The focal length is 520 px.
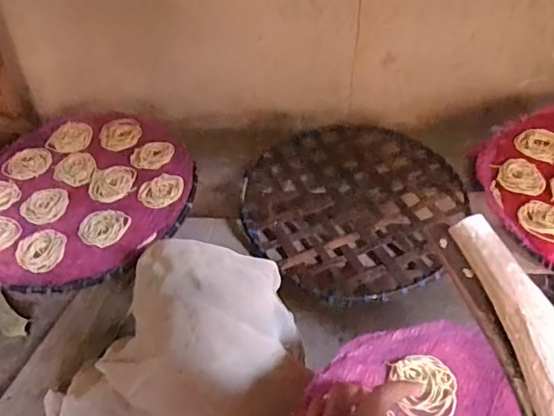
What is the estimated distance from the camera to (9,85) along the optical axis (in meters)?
1.041

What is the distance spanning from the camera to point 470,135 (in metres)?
1.091

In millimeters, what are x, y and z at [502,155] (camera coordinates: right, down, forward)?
(360, -85, 826)

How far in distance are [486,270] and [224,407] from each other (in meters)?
0.353

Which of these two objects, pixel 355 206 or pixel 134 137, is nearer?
pixel 355 206

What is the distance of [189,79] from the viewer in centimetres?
114.7

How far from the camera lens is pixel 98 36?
1.105m

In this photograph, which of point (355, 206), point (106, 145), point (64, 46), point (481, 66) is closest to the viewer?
point (355, 206)

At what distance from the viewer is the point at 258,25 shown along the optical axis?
1016mm

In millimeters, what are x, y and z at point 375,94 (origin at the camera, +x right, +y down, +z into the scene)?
(204, -235, 1063)

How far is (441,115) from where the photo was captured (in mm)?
1077

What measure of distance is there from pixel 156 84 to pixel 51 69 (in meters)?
0.229

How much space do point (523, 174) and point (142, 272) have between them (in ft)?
1.921

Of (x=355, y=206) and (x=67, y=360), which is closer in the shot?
(x=355, y=206)

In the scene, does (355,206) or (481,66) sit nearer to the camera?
(355,206)

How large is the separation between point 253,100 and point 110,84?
33.6cm

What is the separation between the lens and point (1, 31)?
3.503ft

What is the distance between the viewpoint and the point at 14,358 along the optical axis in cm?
106.7

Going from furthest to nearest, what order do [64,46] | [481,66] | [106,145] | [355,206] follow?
[64,46], [481,66], [106,145], [355,206]

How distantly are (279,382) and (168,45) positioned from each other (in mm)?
796

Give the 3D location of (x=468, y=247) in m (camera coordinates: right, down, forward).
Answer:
(0.126, 0.026, 0.339)

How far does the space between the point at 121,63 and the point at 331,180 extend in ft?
1.986

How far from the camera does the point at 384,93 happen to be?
1.060 m
